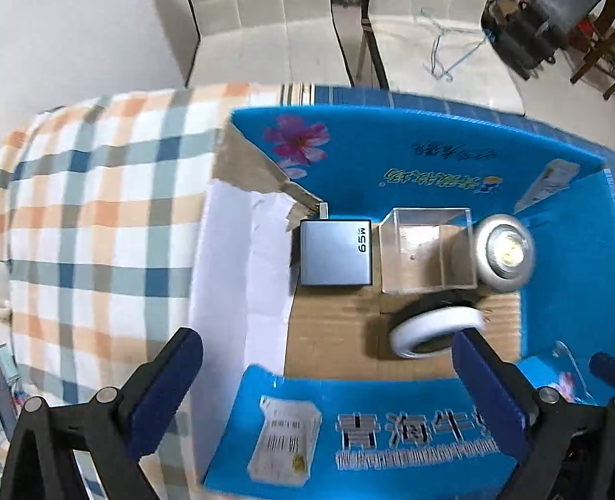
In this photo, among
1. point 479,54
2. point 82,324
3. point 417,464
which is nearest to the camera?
point 417,464

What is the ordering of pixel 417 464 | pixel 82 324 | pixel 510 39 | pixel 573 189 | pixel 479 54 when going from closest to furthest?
1. pixel 417 464
2. pixel 573 189
3. pixel 82 324
4. pixel 479 54
5. pixel 510 39

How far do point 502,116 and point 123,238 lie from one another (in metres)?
0.455

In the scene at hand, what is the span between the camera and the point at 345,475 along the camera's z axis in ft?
0.517

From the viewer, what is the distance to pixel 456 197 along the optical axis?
242 millimetres

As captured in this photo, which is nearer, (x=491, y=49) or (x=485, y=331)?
(x=485, y=331)

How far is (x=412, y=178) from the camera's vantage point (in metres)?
0.229

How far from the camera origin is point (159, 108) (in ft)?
1.016

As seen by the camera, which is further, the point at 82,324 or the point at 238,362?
the point at 82,324

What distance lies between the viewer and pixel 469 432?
0.592ft

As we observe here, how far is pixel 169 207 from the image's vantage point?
0.288 m

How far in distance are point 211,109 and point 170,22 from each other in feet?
2.650

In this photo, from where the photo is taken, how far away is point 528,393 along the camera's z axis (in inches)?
2.52

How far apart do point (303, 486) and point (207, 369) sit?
96mm

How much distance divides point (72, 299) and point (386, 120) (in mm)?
367

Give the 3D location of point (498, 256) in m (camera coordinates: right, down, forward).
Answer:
(0.150, 0.007, 0.209)

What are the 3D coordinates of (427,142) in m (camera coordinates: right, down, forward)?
(0.084, -0.076, 0.196)

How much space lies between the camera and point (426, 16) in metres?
0.669

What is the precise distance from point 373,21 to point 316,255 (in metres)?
0.803

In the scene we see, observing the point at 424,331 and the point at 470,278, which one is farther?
the point at 470,278

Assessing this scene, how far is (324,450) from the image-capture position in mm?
178

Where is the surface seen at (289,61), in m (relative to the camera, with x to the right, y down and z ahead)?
(-0.051, -0.472, 0.667)

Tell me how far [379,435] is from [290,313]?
0.416ft
